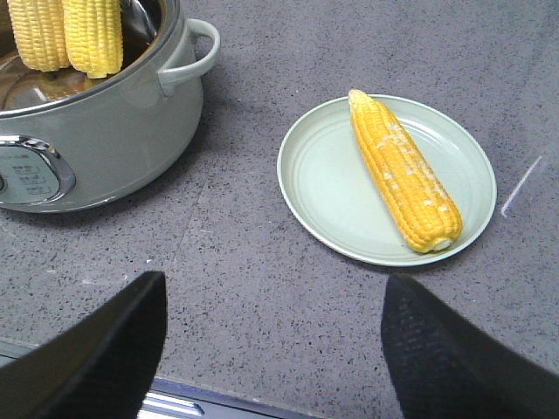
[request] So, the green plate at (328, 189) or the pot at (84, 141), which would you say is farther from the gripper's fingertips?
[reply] green plate
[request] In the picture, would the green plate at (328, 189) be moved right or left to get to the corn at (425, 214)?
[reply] right
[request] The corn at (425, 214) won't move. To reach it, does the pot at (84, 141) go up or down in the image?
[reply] down
